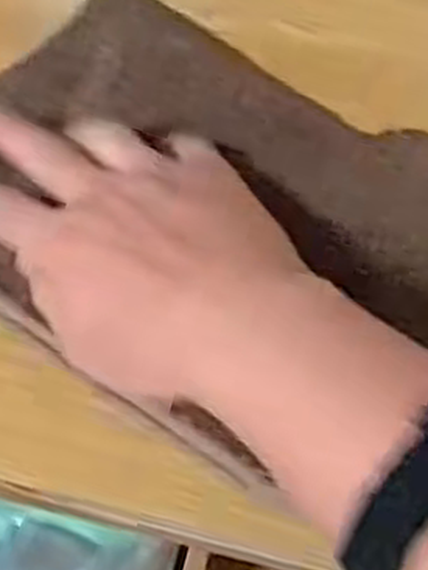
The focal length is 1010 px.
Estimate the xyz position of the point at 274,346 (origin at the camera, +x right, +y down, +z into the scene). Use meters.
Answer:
(0.019, 0.019, 0.319)

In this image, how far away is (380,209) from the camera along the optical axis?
1.377 feet

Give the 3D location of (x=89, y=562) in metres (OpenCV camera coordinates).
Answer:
(-0.094, 0.207, 0.788)

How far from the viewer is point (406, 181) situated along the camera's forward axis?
422mm

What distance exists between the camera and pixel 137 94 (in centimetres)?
45.4

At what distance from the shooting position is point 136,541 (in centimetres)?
80.2

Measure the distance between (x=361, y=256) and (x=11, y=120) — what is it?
0.525ft

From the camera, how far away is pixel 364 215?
419mm

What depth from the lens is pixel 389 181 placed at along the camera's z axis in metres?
0.422

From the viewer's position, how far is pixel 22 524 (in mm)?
765

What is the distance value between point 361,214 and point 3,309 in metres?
0.152

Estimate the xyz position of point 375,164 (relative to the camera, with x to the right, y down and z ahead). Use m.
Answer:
(0.068, -0.051, 0.424)

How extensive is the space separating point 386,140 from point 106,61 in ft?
0.448

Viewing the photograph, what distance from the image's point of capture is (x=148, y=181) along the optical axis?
37.1 centimetres

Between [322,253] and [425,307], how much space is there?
0.152 feet

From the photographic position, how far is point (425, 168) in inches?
16.63
